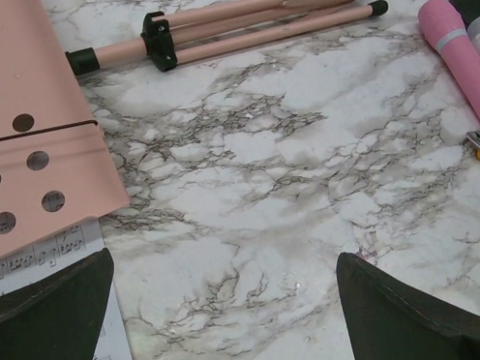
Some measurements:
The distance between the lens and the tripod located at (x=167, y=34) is 42.0 cm.
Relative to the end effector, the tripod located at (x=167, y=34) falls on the left.
